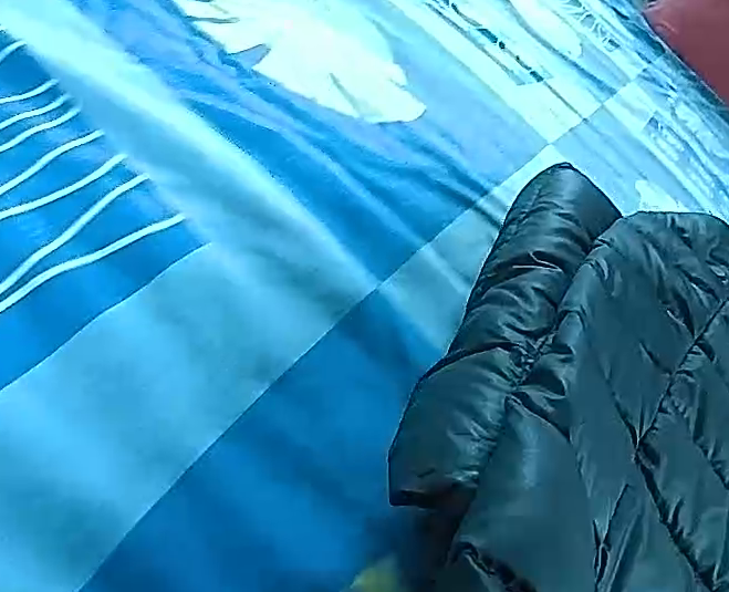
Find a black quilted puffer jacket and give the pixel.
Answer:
(728, 439)

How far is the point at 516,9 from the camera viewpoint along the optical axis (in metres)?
0.65

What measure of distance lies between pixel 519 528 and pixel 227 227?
0.14 meters

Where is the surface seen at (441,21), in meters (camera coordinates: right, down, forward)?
(0.046, -0.200, 0.460)

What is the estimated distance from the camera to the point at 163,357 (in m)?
0.17

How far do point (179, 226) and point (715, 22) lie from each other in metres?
1.45

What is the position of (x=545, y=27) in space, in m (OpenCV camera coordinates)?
(0.176, -0.297, 0.672)

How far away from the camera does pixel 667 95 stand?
0.85 m

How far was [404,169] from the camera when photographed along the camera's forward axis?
11.45 inches

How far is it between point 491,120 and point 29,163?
268mm

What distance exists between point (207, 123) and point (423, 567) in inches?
6.64

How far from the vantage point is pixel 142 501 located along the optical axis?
0.14 meters

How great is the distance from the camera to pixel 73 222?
18.2 centimetres

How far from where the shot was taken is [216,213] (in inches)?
8.41

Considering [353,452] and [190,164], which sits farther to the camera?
[190,164]

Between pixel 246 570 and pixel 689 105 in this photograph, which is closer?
pixel 246 570

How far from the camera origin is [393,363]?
215mm

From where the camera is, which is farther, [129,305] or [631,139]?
[631,139]

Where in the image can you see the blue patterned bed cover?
[9, 273]
